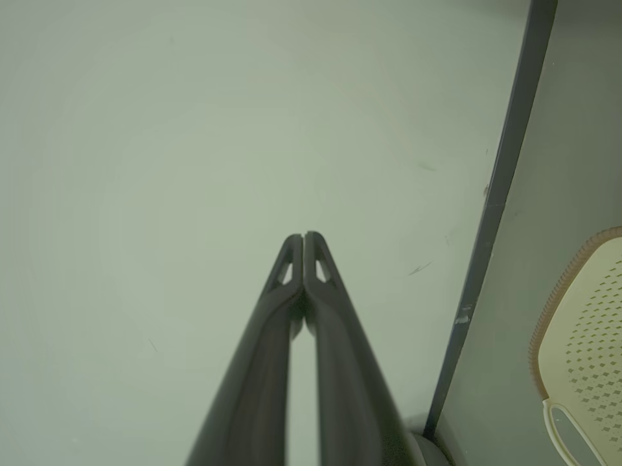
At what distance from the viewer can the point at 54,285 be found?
1.879 feet

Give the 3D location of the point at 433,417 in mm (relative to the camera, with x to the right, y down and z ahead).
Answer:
(437, 660, 1156)

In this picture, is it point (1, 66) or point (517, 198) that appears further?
point (517, 198)

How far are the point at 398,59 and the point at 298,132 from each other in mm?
191

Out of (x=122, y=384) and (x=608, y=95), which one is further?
(x=122, y=384)

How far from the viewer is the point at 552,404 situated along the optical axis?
0.425 metres

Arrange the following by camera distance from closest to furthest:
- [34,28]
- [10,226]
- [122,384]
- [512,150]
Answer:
[34,28] → [10,226] → [512,150] → [122,384]

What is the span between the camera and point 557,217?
55.2cm

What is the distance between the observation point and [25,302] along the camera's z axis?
1.891 ft

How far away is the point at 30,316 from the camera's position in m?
0.595

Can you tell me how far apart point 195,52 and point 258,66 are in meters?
0.092

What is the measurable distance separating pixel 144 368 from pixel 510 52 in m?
0.991

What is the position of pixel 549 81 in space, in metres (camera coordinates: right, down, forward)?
(0.386, -0.245, 0.525)

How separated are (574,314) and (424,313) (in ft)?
1.499

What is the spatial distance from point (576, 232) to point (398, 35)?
1.357 feet

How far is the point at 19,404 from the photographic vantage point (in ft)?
2.358

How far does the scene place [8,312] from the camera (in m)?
0.578

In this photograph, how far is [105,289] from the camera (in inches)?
23.54

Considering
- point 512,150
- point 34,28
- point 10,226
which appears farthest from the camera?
point 512,150

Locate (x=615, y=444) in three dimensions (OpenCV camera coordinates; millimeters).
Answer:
(364, 254, 380)

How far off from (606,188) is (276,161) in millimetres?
489

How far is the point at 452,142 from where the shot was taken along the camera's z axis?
0.597m
